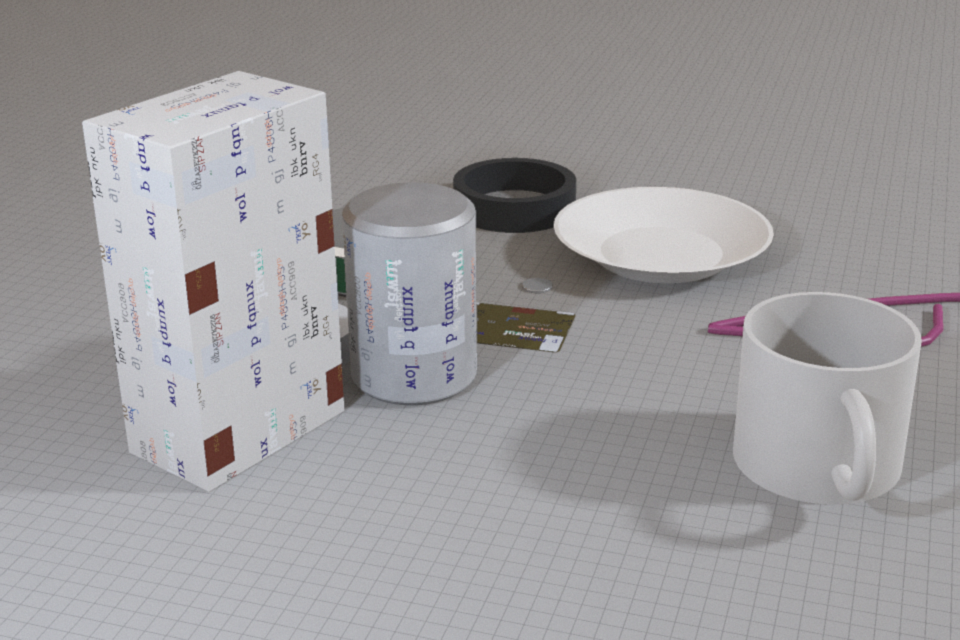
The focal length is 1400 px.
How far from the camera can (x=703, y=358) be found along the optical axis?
84.6cm

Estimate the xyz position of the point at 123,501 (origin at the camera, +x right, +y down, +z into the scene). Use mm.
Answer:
(-182, 92, 714)

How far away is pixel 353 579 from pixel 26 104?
2.630 ft

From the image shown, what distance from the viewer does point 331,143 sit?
3.917ft

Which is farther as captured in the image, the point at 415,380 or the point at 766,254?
the point at 766,254

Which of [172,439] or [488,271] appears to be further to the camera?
[488,271]

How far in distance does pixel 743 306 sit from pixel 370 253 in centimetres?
27.6

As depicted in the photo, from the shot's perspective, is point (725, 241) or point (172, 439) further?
point (725, 241)

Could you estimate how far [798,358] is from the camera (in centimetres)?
76.5

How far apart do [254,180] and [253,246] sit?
34 millimetres

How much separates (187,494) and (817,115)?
0.75 metres

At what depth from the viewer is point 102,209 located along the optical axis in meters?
0.69

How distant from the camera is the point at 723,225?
100.0cm

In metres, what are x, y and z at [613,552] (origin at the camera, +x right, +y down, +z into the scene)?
(0.064, 0.112, 0.672)

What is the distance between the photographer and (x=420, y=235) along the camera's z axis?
2.454 feet

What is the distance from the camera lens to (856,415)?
65.8 centimetres

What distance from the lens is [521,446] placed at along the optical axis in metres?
0.76
